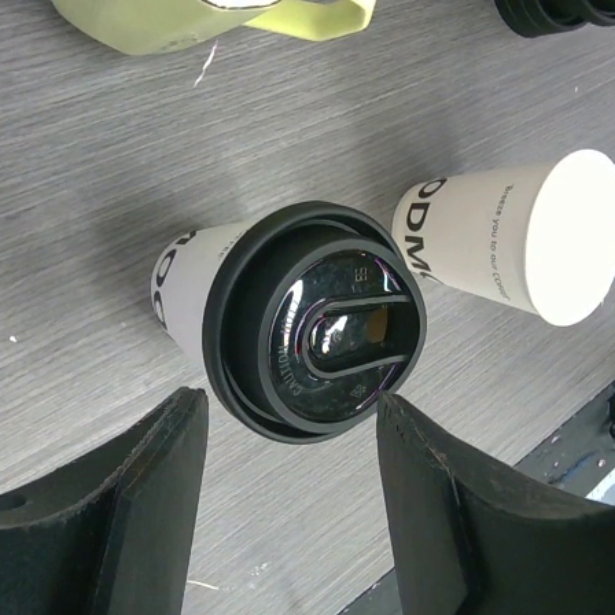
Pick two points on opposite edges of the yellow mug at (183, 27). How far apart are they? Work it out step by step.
Physical size ≈ 11.0 cm
Edge pixels: (77, 27), (364, 27)
Apparent size = 364 - 77 = 287 px
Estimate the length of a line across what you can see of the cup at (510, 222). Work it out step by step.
Physical size ≈ 7.5 cm
Edge pixels: (500, 169), (527, 310)
Apparent size = √((527 - 500)² + (310 - 169)²) = 144 px
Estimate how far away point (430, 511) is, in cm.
8.9
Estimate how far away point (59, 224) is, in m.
0.24
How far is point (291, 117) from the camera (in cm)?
29.4
